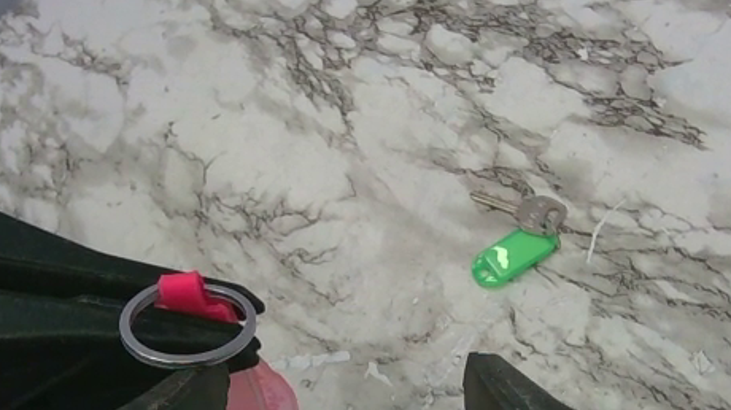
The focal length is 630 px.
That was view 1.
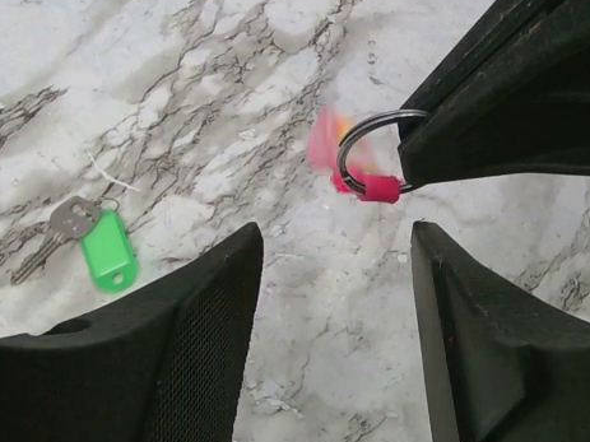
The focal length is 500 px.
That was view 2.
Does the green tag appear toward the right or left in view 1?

right

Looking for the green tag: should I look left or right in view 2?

left

